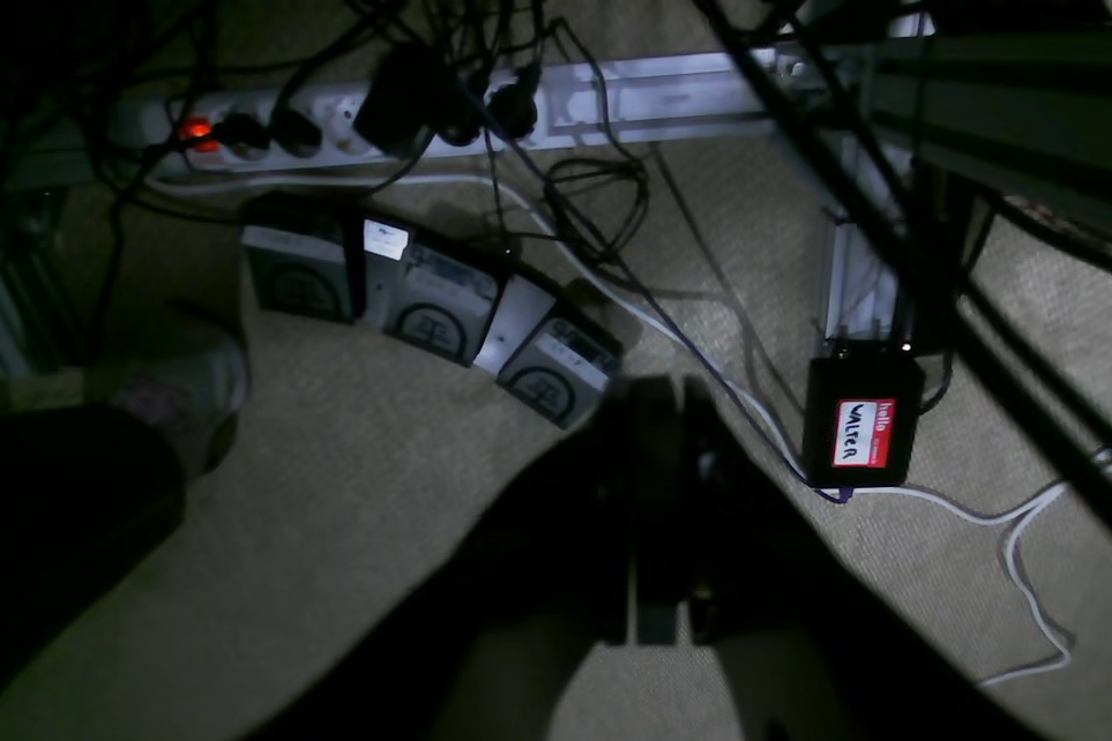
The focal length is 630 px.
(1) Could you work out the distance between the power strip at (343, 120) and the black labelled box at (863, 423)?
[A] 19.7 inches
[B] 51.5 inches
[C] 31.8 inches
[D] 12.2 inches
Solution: [A] 19.7 inches
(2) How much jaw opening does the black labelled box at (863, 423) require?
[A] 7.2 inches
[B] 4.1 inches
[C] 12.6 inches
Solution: [B] 4.1 inches
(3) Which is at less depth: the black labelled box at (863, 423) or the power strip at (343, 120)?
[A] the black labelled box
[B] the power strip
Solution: [B] the power strip
